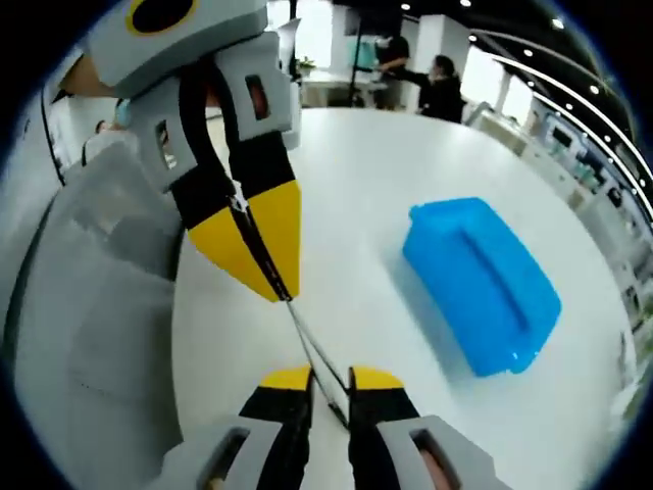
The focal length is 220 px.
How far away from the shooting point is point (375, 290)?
0.190 metres

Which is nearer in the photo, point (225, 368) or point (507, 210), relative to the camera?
point (225, 368)

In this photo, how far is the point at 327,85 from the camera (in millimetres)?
1499

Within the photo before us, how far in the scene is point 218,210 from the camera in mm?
77

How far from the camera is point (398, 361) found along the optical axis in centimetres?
15.0

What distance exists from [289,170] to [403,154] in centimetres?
38.3

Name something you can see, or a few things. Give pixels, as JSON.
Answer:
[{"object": "tweezers", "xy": [319, 352]}]

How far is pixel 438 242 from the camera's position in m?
0.159

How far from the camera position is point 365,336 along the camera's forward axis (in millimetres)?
163

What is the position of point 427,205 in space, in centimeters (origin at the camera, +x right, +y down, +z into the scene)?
(9.2, -5.1, 18.4)

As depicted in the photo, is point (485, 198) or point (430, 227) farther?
point (485, 198)

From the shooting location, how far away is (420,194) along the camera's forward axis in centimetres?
29.0

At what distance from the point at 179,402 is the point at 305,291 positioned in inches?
5.95

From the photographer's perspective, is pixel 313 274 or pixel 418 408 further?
pixel 313 274

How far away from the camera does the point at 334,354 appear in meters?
0.153

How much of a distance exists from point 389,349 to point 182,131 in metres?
0.190

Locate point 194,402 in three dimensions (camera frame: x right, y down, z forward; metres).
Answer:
(-0.105, 0.111, 0.117)

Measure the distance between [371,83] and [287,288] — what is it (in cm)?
228.4
